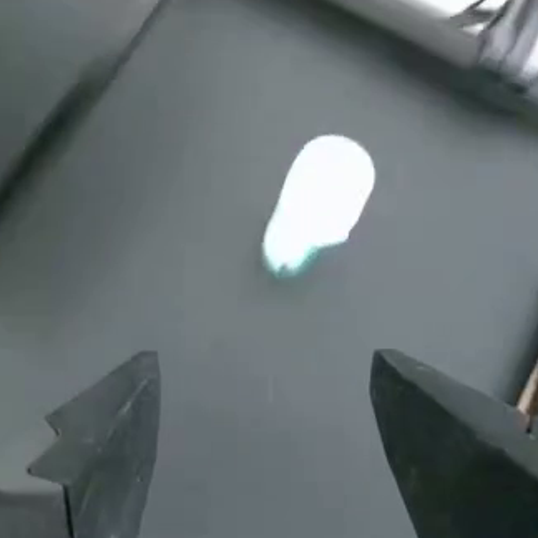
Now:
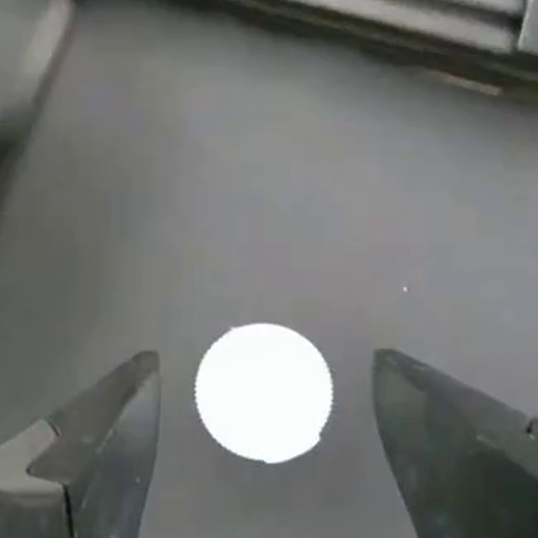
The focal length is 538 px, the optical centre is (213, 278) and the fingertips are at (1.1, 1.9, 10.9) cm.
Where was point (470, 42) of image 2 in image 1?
[446, 56]
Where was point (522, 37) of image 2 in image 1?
[482, 56]
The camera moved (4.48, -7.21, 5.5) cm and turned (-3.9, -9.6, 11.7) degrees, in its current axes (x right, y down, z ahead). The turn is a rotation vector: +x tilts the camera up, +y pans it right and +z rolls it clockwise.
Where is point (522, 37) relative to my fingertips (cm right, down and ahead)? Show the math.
Match in image 1: (482, 56)
Lens distortion: small
Corrected for the turn = (482, 56) rotated by (3.9, 9.6, -11.7) degrees = (554, -81)
Parallax in y = -81 - 37 = -118 px
Pixels from centre = -81 - 278 = -359 px
Depth = (focal length · move down - pixels from centre · move ahead) / parallax = (538 · (-7.21) - (-359) · 5.5) / (-118) = (-3878.98 - (-1974.5)) / (-118) = -1904.48 / (-118) = 16.1 cm
Right of the camera ≈ 9.3 cm
Down from the camera ≈ -7.4 cm
From the fingertips = (right, down, depth) - fingertips = (9.3, -7.4, 16.1) - (1.1, 1.9, 10.9) = (8.2, -9.3, 5.2) cm
Between the fingers? no
